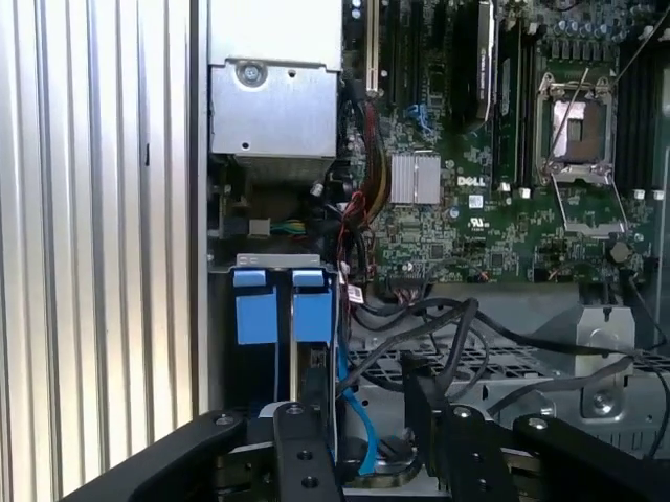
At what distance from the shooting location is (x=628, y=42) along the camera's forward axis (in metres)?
0.382

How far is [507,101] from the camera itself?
13.90 inches

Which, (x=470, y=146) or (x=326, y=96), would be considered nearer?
(x=326, y=96)

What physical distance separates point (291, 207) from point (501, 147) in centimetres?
19.1

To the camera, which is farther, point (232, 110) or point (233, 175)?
point (233, 175)

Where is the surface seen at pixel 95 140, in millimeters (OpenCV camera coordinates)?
(-201, -98, 346)

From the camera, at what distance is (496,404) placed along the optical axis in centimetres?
29.1

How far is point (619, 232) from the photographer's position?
15.46 inches

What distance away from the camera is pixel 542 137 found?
377 mm

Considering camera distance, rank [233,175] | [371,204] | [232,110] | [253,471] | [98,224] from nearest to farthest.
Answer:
1. [253,471]
2. [232,110]
3. [233,175]
4. [371,204]
5. [98,224]

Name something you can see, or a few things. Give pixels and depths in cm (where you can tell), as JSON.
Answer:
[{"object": "disk", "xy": [311, 306], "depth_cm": 22.3}, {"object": "blue cable", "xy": [351, 393]}]

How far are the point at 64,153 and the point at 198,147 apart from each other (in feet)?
0.709

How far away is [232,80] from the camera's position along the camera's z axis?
0.669 ft

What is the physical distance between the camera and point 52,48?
0.337 m

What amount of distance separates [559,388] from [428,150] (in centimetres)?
21.2

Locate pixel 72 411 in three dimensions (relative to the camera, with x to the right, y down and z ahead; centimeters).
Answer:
(-22.2, 13.2, 34.8)

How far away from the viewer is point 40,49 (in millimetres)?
336

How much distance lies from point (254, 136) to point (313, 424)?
5.78 inches
